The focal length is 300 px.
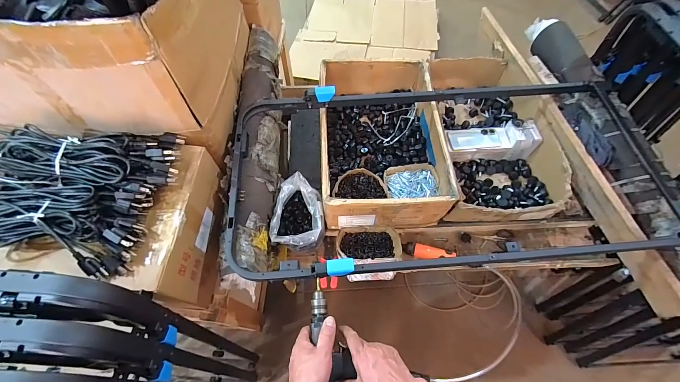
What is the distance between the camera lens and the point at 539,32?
1.11m

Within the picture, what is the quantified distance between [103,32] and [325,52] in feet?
5.96

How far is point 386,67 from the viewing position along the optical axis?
993 mm

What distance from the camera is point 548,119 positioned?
0.91 metres

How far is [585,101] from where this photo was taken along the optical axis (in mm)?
907

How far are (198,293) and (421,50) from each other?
2096mm

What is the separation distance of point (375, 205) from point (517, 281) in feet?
3.74

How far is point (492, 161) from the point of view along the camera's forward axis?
980 millimetres

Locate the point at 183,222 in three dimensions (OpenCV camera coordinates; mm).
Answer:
(-330, 67, 627)

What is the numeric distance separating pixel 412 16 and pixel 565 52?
59.82 inches

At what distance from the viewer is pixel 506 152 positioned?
0.96 metres

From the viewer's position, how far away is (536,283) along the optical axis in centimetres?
145.0

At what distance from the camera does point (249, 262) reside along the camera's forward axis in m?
0.66

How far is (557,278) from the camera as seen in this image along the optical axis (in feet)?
4.92

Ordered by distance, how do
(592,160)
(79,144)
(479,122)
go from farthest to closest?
(479,122), (592,160), (79,144)

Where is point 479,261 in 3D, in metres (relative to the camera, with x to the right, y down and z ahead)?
(0.298, 0.150, 0.634)

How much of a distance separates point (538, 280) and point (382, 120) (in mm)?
1147

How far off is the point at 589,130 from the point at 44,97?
1.34 m

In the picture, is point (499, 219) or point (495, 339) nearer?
point (499, 219)

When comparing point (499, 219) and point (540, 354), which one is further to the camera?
point (540, 354)

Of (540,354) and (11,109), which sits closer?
(11,109)

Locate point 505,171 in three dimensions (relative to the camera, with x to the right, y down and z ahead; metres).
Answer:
(0.533, -0.064, 0.957)

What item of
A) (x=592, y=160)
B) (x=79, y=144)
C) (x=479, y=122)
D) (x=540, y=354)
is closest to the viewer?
(x=79, y=144)
